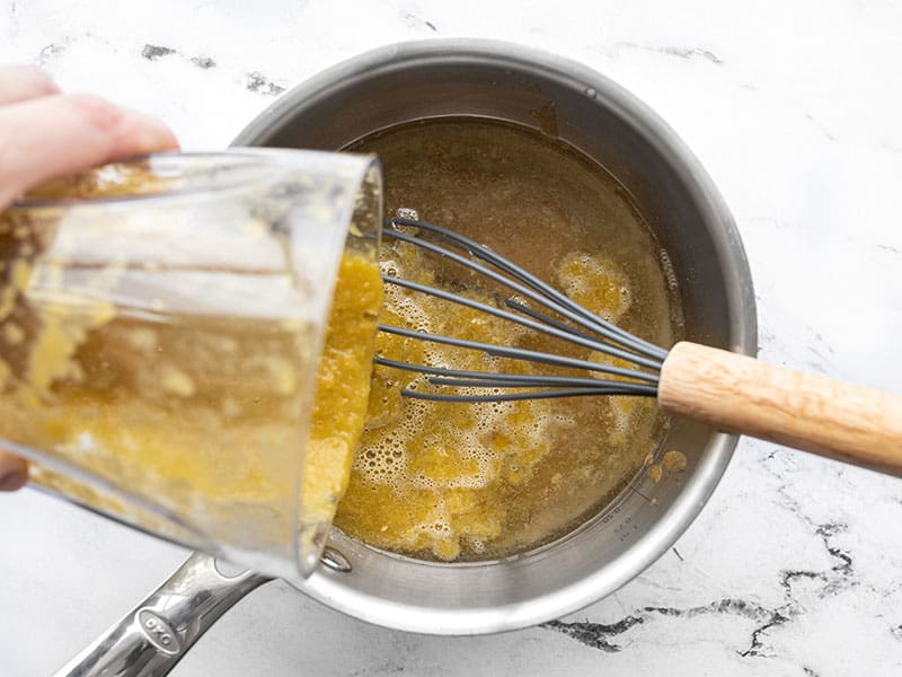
As the crow flies, the pot interior at (x=691, y=266) to the spot at (x=825, y=226) is 0.062m.
From the look of it, the spot at (x=222, y=105) is 0.552m from the camera.
The distance between the lens and the pot interior at (x=691, y=266) is 0.525m.
The depth of the spot at (x=681, y=440) is 0.526m.
The image puts the spot at (x=877, y=306) at a depth of 0.550m.
The z-distance from the camera to the spot at (x=825, y=226) is 0.549m.
